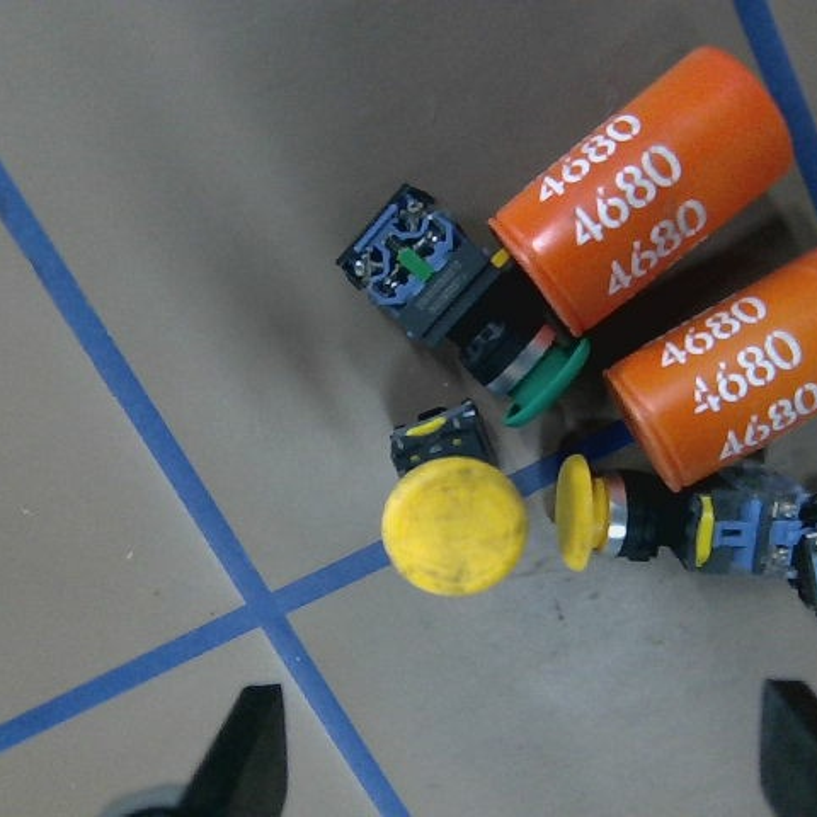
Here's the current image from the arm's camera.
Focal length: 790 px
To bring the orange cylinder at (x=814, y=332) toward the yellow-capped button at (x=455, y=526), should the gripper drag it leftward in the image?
Yes
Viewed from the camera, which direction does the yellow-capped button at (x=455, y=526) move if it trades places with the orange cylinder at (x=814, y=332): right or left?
Right
